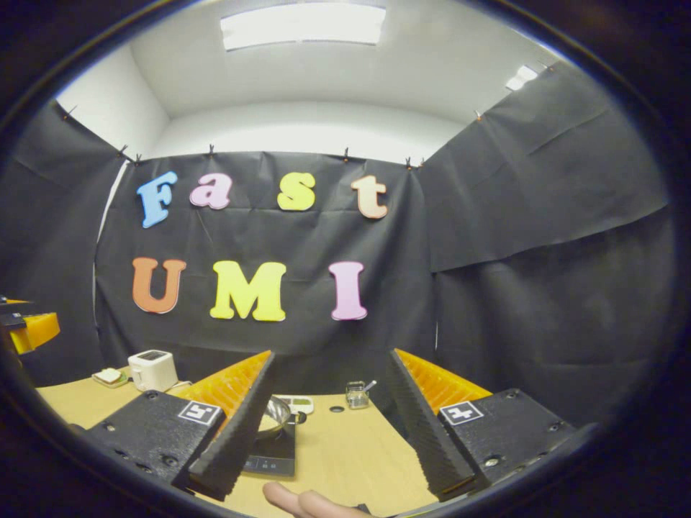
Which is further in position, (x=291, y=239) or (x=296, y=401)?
(x=291, y=239)

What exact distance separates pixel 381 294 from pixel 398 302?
0.097m

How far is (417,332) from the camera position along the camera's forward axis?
1046 millimetres

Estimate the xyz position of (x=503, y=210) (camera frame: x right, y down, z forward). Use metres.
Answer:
(0.606, -0.213, 0.715)

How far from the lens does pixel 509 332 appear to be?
63.2cm

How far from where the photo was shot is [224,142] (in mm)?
1213

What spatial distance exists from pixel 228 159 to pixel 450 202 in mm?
1297

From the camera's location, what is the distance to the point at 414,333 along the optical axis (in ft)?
3.425

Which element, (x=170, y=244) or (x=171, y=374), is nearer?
(x=171, y=374)

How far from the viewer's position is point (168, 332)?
80.6 centimetres

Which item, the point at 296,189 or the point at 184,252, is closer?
the point at 184,252

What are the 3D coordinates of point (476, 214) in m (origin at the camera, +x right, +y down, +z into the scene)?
(0.567, -0.221, 0.865)

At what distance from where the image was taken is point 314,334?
994 millimetres

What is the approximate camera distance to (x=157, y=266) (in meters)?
0.870

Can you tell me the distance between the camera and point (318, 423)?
1.822 feet

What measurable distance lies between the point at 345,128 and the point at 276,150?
35.02 inches

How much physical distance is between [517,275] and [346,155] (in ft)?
4.085
